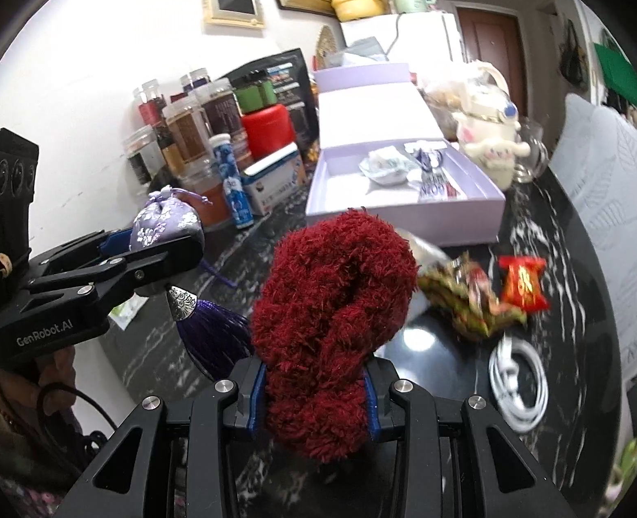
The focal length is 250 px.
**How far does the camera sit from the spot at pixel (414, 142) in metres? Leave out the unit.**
0.38

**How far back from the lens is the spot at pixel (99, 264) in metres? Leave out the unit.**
0.08

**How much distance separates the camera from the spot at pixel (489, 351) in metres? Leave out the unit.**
0.16

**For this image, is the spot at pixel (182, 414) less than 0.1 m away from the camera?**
yes

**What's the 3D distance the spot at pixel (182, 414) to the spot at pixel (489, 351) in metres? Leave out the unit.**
0.21

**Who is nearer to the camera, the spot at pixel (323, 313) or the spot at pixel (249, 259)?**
spot at pixel (323, 313)

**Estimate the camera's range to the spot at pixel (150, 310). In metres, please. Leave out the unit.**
0.29

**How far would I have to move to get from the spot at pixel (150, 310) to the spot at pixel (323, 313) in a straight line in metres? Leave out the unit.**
0.32

